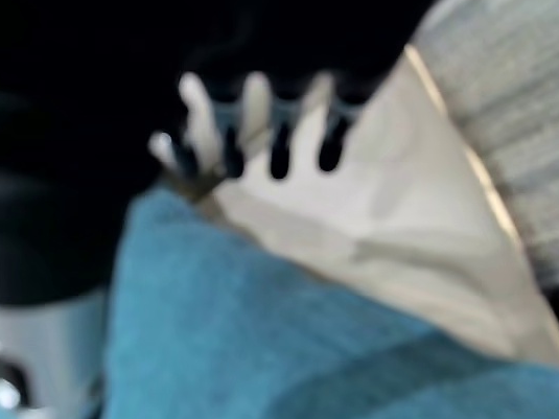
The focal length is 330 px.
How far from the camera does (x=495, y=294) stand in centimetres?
18.4

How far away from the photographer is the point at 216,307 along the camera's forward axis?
15.7 cm

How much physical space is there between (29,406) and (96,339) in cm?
1.8

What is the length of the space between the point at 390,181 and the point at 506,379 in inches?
4.93

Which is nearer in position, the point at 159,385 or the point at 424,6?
the point at 424,6

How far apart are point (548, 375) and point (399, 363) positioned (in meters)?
0.048

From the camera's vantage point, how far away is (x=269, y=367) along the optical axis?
13.3cm

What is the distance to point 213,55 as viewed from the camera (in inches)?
2.45

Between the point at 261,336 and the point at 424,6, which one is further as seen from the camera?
the point at 261,336

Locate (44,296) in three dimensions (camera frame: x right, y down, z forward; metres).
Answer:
(-0.042, 0.015, 0.056)

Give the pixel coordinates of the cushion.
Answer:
(309, 370)

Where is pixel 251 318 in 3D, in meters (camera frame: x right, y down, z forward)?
(-0.013, 0.051, 0.150)

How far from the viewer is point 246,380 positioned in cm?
13.2

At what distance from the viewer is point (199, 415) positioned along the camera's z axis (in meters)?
0.129

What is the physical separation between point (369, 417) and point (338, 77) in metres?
0.111

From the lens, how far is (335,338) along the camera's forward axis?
0.139 meters

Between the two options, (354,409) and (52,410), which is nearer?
(52,410)

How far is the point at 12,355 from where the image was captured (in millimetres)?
59
